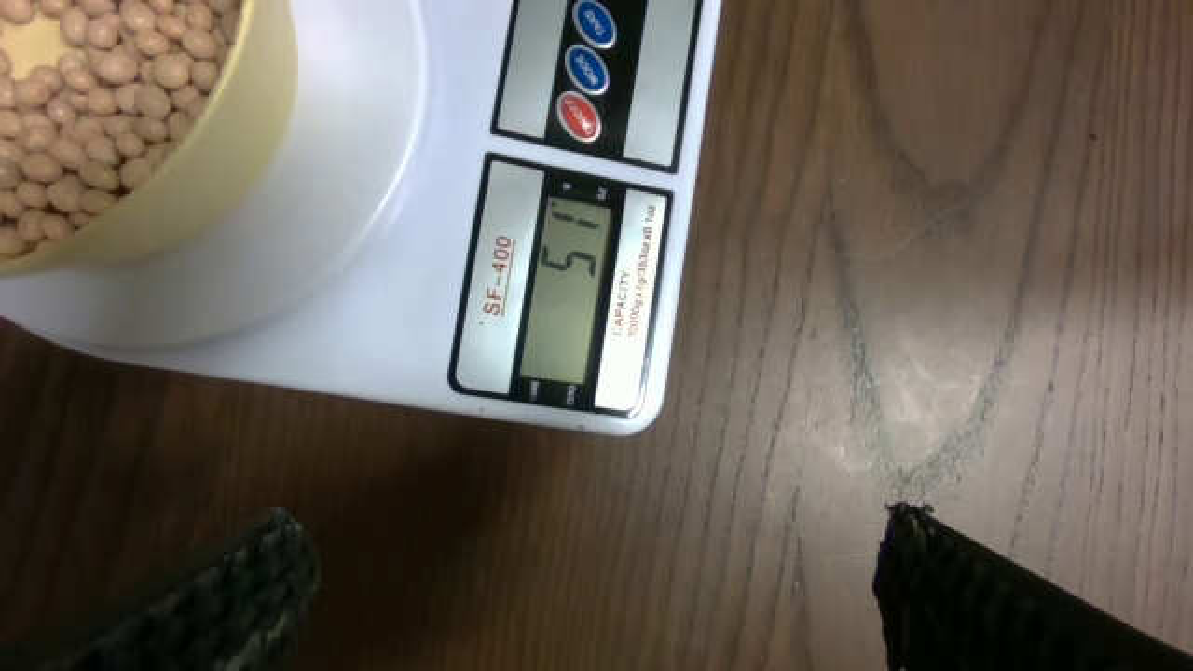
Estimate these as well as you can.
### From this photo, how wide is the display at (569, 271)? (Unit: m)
Somewhere near 0.02 m.

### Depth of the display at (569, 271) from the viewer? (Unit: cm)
About 17 cm from the camera.

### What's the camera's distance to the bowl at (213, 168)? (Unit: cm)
Estimated at 12 cm.

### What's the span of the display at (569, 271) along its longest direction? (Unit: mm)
Estimated 51 mm.

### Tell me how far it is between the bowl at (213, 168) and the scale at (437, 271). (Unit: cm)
Roughly 6 cm in a straight line.

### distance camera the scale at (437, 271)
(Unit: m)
Estimated at 0.17 m.

